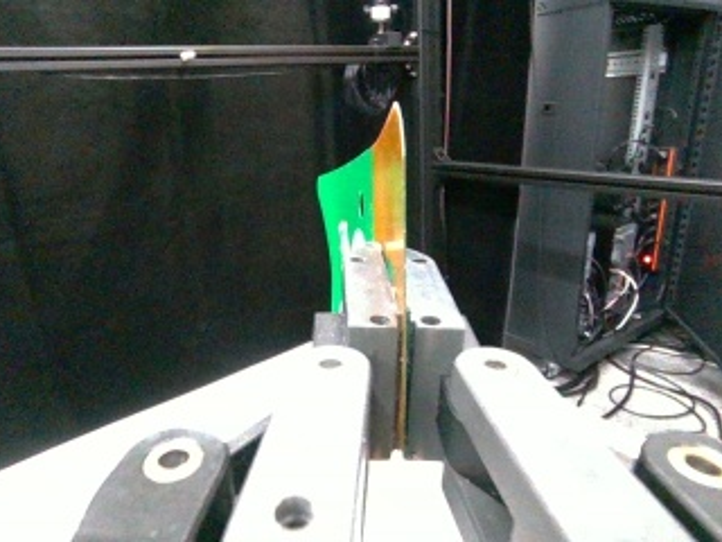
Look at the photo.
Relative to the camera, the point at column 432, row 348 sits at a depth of 82 mm.
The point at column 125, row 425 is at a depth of 467 mm.
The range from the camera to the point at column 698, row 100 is 1628 mm.
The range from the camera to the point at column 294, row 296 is 1390 mm.
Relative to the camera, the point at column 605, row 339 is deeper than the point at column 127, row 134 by 733 mm.
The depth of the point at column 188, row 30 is 1044 mm.
